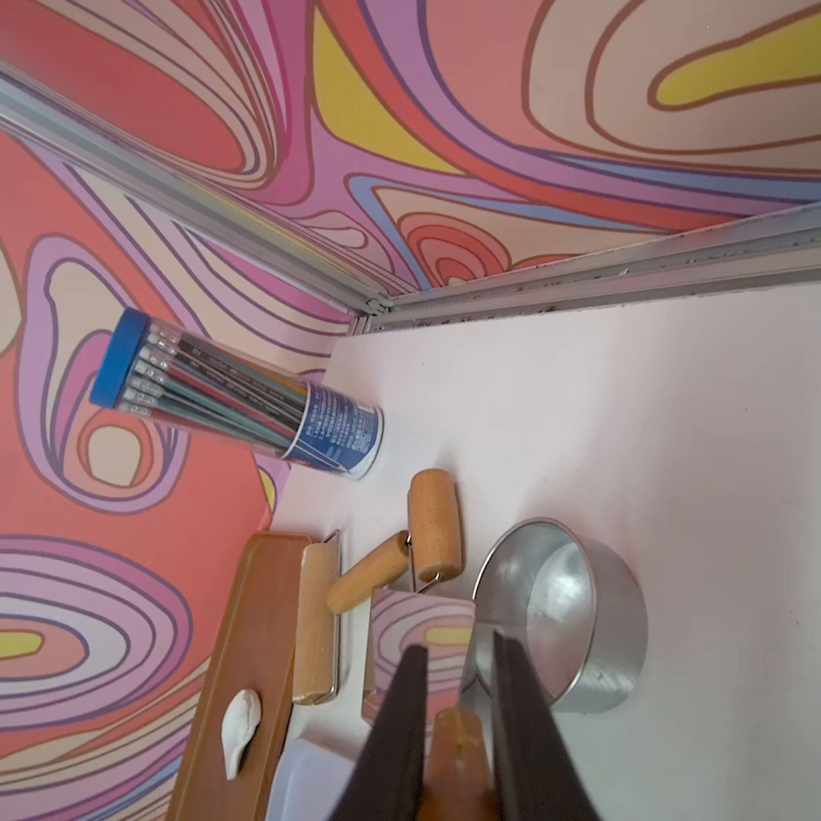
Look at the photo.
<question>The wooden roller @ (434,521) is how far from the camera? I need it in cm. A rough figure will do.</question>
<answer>roughly 29 cm</answer>
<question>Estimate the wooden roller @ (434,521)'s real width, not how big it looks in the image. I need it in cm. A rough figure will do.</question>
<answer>roughly 3 cm</answer>
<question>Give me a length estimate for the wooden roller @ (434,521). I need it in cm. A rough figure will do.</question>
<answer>roughly 7 cm</answer>
